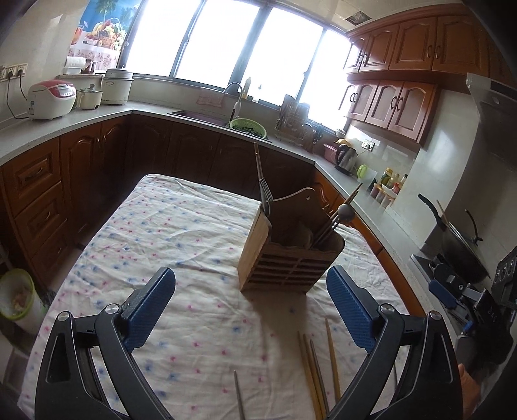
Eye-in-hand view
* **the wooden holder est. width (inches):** 6.7
